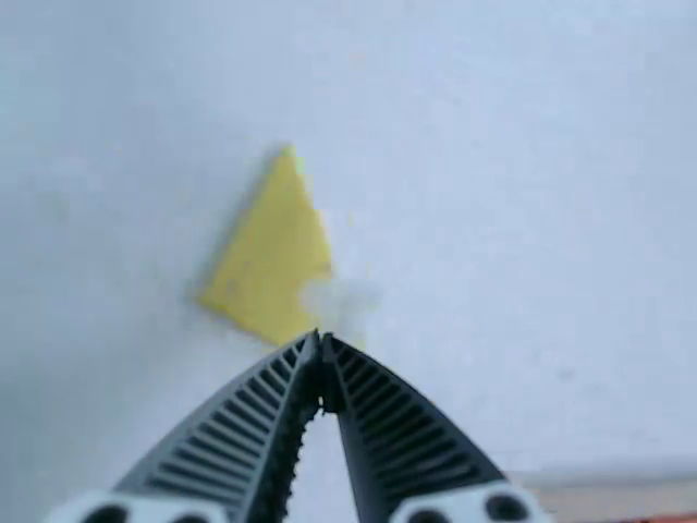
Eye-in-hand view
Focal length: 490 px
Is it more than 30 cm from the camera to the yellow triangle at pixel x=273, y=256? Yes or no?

no

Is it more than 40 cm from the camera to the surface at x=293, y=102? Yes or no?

no

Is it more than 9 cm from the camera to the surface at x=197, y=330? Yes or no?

yes

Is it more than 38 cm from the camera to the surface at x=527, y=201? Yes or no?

no

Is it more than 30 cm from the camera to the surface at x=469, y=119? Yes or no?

no

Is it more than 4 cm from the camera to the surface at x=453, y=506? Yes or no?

yes

